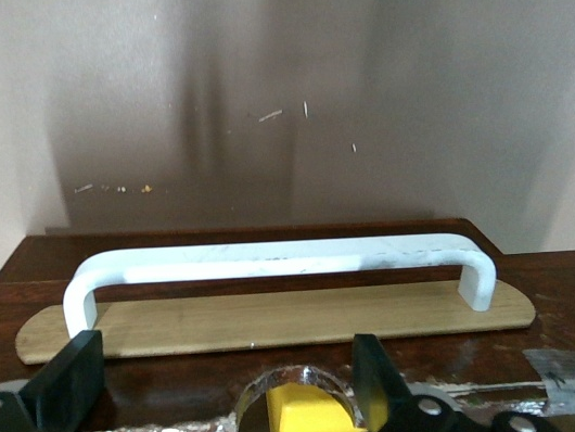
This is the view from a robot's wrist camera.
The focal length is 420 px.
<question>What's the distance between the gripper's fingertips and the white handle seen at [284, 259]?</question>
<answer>1.7 in</answer>
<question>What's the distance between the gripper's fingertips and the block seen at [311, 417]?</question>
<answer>1.6 in</answer>
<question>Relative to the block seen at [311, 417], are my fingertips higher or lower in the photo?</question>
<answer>higher</answer>
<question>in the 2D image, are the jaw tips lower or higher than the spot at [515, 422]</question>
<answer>higher</answer>
